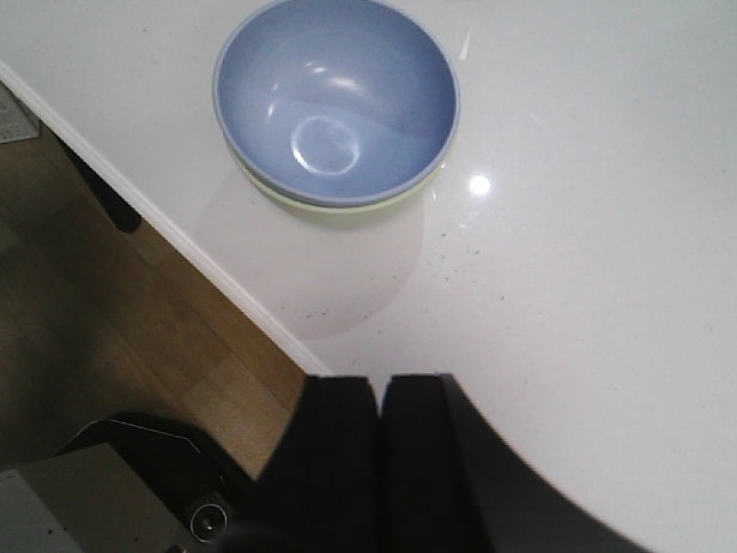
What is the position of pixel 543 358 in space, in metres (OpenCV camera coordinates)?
(0.100, 0.047, 0.340)

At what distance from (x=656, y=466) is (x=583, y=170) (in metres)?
0.184

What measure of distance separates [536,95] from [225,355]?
3.000 ft

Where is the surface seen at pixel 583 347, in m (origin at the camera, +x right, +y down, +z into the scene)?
(0.124, 0.041, 0.343)

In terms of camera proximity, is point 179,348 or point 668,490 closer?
point 668,490

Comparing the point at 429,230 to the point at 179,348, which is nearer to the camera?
the point at 429,230

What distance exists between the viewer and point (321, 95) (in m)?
0.373

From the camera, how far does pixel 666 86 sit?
0.418 meters

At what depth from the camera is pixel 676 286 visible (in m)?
0.359

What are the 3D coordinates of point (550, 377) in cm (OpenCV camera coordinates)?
(10.3, 5.7, 33.6)

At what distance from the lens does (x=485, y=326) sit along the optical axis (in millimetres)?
347

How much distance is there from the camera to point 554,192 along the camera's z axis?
0.382 metres

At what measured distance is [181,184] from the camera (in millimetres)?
379

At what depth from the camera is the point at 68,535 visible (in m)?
0.644

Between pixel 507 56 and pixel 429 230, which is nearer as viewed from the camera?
pixel 429 230

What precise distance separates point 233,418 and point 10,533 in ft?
1.842

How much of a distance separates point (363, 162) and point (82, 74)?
0.695 ft

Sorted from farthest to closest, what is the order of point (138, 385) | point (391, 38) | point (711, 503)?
point (138, 385) → point (391, 38) → point (711, 503)

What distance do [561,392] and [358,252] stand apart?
142 millimetres

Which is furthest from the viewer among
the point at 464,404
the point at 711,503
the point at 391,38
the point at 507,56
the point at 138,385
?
the point at 138,385

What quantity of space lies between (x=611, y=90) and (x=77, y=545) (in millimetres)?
674

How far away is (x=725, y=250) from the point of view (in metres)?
0.369

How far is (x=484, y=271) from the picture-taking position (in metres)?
0.360
